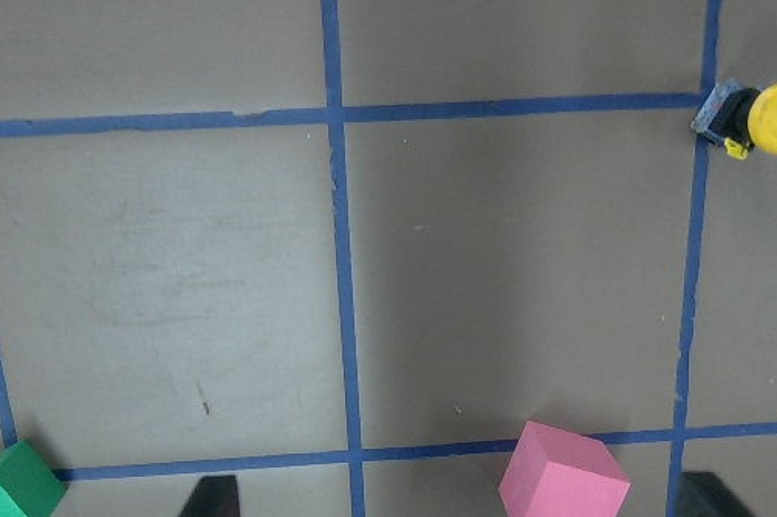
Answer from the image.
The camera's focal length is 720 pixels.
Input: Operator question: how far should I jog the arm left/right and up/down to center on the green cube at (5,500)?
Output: For a straight-on approach to the green cube at (5,500), shift the end effector 27.1 cm to the left and 14.3 cm down.
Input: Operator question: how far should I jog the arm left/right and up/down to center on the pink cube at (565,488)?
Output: For a straight-on approach to the pink cube at (565,488), shift the end effector 8.7 cm to the right and 14.1 cm down.
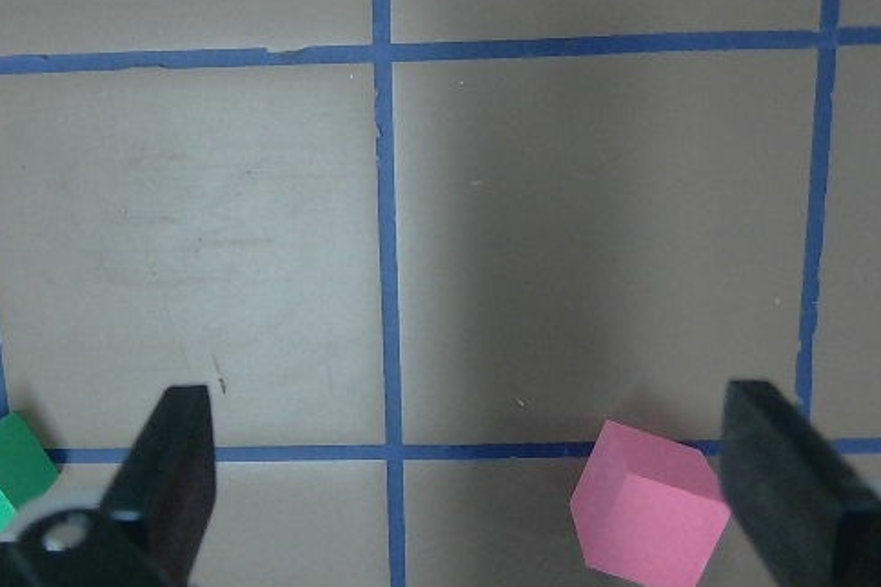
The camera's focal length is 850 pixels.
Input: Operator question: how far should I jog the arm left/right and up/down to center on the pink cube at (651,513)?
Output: For a straight-on approach to the pink cube at (651,513), shift the end effector 11.2 cm to the right and 18.5 cm down.
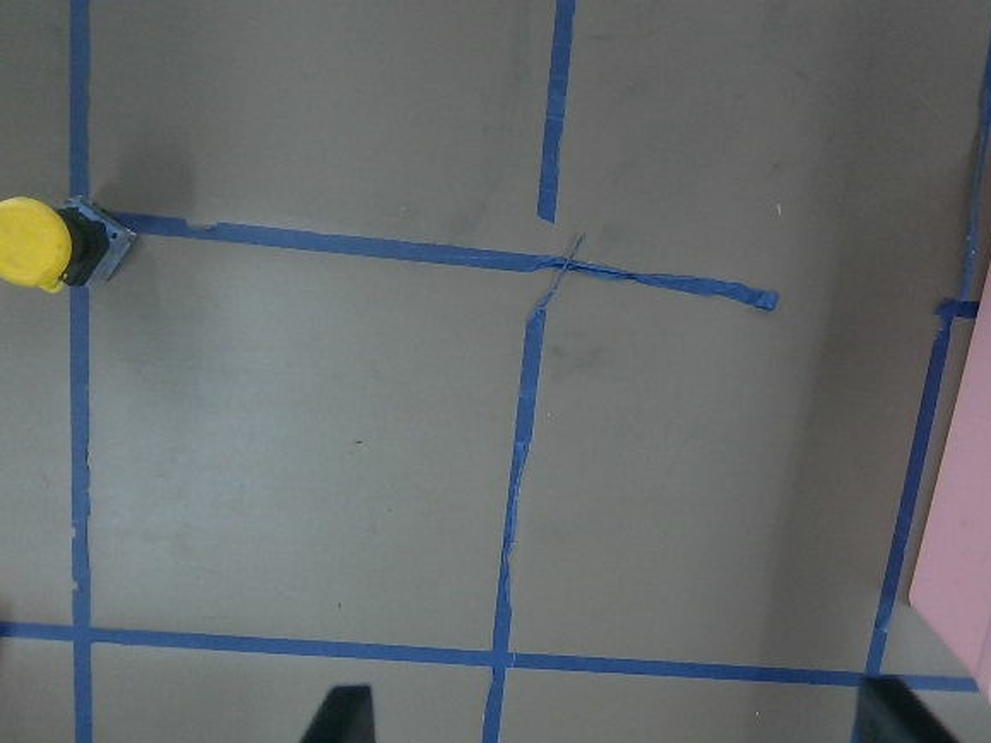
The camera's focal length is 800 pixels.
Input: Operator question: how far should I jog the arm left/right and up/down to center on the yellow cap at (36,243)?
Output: For a straight-on approach to the yellow cap at (36,243), shift the end effector 23.8 cm to the left and 11.2 cm up.
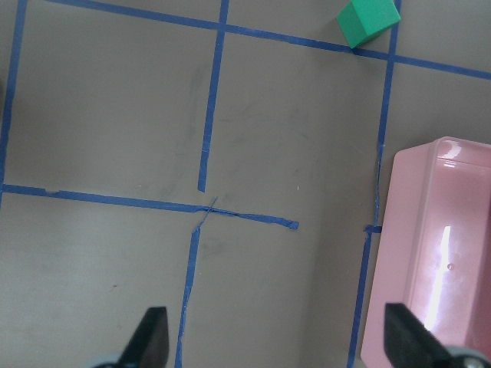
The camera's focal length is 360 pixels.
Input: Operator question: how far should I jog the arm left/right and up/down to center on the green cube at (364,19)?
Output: For a straight-on approach to the green cube at (364,19), shift the end effector 12.8 cm to the right and 23.1 cm up.
